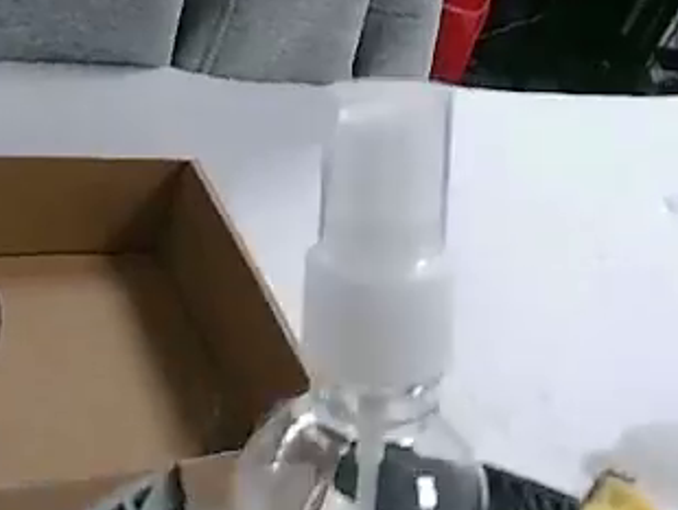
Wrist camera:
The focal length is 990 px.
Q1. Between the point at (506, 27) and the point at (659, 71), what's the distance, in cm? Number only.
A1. 30.6

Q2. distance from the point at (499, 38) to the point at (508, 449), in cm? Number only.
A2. 137.2

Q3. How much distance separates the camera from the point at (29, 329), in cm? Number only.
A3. 33.5

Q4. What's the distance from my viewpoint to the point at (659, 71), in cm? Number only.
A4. 177.0

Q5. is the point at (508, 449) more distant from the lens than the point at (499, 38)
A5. No

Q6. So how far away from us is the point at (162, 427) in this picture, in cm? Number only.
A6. 32.5

